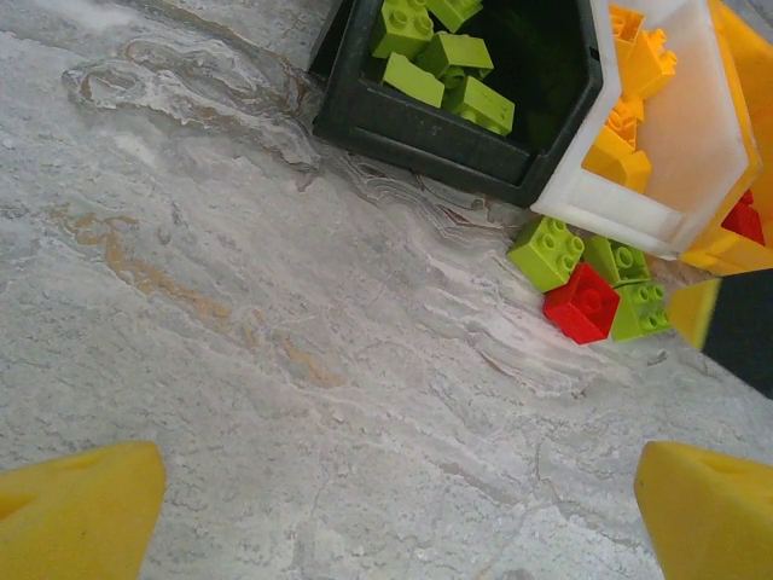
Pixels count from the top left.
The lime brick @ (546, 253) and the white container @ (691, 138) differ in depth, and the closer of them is the lime brick.
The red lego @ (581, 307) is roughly 34 millimetres across.
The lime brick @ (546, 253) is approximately 35 millimetres in width.
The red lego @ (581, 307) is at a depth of 251 millimetres.
